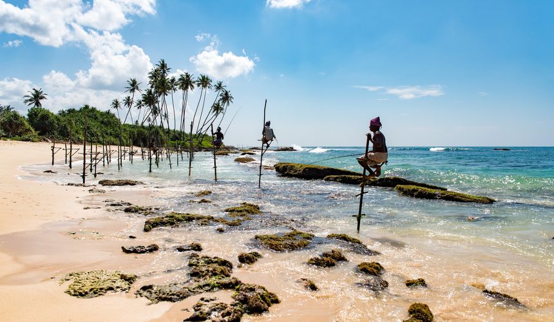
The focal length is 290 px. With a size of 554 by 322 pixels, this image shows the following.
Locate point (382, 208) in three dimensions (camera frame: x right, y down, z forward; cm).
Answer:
(497, 225, 1370)

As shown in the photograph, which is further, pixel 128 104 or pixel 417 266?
pixel 128 104

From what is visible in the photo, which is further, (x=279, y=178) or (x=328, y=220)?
(x=279, y=178)

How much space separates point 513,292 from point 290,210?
333 inches

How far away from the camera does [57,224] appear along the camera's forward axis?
870 cm

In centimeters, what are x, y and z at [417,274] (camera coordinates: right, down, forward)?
(305, 247, 636)

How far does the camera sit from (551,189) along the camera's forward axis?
60.3ft

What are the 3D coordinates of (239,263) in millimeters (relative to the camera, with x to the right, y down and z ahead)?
(-833, 2297, 6574)

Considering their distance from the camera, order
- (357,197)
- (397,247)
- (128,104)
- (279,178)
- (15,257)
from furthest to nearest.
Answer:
1. (128,104)
2. (279,178)
3. (357,197)
4. (397,247)
5. (15,257)

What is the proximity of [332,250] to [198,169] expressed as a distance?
88.5 feet

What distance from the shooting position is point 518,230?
9.91 metres

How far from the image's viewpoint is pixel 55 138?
4988 cm

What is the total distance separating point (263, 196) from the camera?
54.7ft

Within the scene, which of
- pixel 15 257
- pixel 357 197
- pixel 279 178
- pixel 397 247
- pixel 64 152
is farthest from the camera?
pixel 64 152

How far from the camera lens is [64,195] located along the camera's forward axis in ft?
43.9

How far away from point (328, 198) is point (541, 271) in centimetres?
1026

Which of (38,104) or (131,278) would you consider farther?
(38,104)

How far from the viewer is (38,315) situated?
12.9ft

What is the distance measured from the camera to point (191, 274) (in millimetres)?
5641

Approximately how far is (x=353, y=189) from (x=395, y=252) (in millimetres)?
12035

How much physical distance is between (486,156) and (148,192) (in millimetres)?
60550

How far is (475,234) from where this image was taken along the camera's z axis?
31.0ft

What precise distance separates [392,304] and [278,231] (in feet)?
16.0
